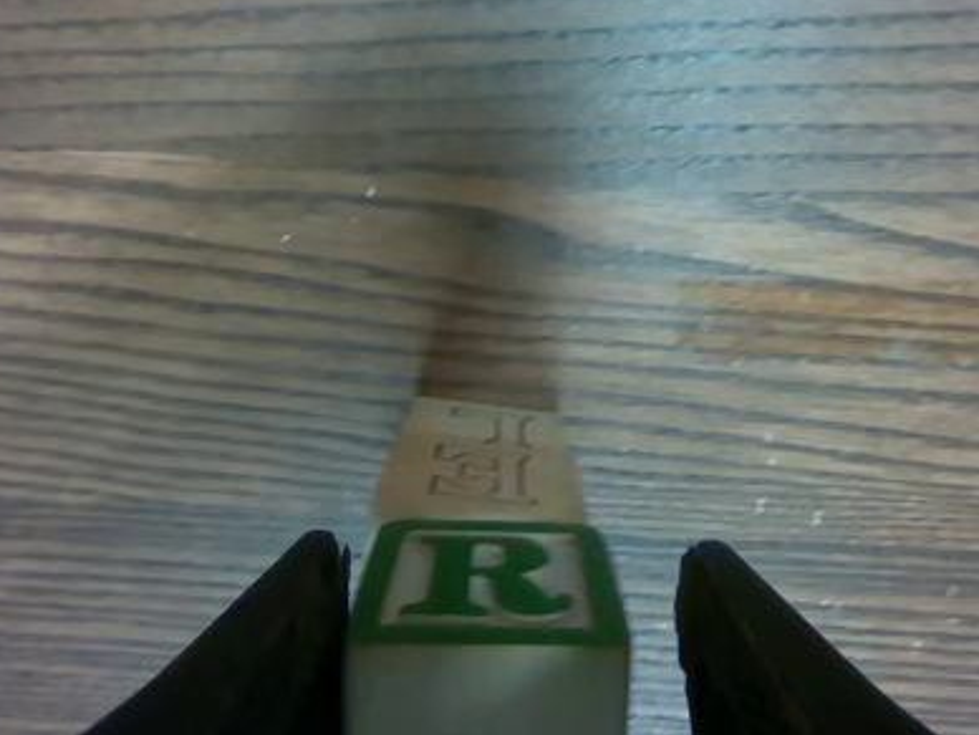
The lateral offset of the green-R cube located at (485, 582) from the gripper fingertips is 0.006 metres to the left.
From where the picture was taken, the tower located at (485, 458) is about 0.136 metres away.
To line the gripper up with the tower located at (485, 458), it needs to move 0.008 metres to the left.
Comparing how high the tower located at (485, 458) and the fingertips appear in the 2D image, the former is higher.
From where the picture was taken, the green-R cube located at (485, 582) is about 0.094 metres away.
